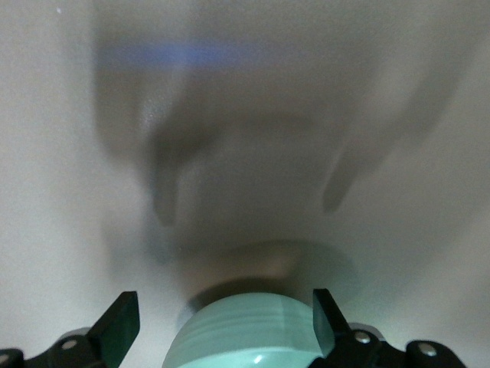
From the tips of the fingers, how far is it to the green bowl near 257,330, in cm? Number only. 2.7
